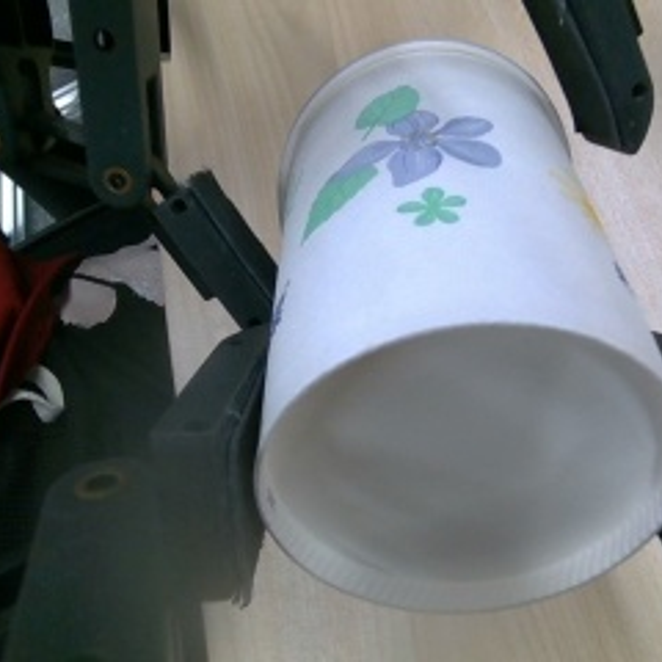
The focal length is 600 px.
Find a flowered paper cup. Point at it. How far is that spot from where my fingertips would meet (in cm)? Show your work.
Where the fingertips would meet: at (440, 365), depth ≈ 11.2 cm
Flowered paper cup: at (473, 462), depth ≈ 6.4 cm
Forward = object depth - fingertip depth = 6.4 - 11.2 = -4.8 cm
Right of the fingertips ≈ 0.0 cm
Down from the fingertips ≈ 0.8 cm
Total distance = sqrt(forward^2 + right^2 + down^2) = sqrt((-4.8)^2 + 0.0^2 + 0.8^2) = 4.9 cm
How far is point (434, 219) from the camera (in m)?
0.064
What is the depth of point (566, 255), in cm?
6.2
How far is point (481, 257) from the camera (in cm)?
5.9
